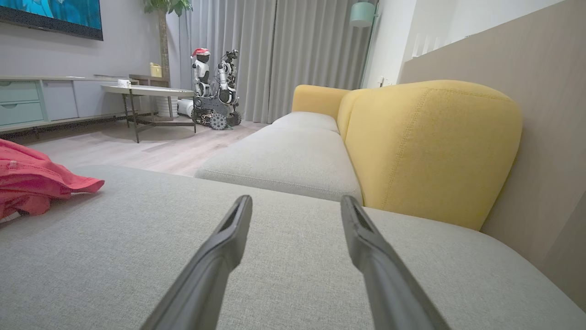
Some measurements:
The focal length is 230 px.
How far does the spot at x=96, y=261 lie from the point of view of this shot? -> Depth: 27.2cm.
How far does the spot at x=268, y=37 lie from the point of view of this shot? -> Depth: 338.4cm.
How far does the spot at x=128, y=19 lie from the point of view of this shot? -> Depth: 256.9cm.
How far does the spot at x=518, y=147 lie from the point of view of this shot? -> Depth: 53.1cm.
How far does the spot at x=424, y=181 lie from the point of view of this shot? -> Depth: 58.1cm.
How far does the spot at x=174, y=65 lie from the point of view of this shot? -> Depth: 348.8cm.
